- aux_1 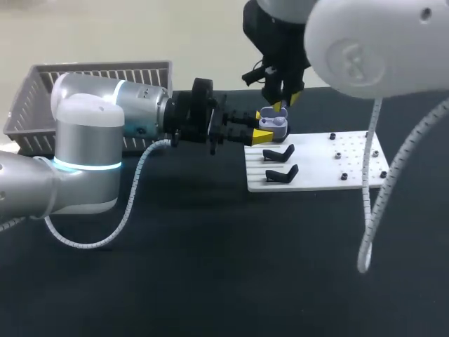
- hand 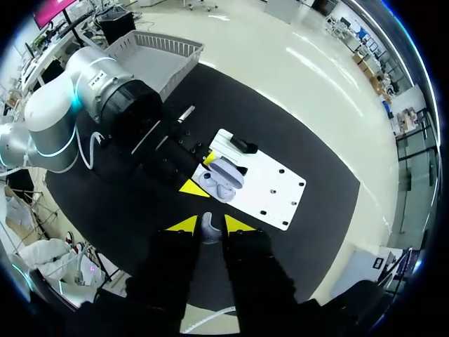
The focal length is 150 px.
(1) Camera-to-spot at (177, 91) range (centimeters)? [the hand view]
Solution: 38.0
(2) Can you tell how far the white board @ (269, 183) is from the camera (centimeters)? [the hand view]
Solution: 36.5
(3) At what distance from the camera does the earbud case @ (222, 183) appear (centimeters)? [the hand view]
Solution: 17.8
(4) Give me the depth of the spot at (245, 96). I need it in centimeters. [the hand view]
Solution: 40.6
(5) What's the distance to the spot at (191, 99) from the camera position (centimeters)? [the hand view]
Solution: 38.0
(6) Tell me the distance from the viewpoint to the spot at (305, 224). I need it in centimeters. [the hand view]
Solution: 36.6
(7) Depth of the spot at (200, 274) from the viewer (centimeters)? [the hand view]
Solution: 30.8
